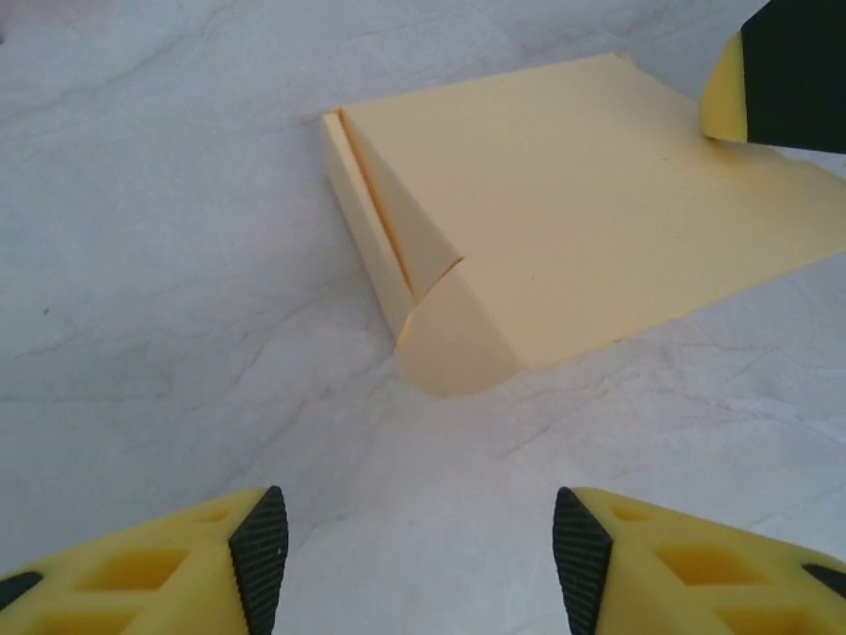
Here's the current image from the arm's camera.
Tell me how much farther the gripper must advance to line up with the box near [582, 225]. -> 8.6 centimeters.
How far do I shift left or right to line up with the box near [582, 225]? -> 5.0 centimeters to the right.
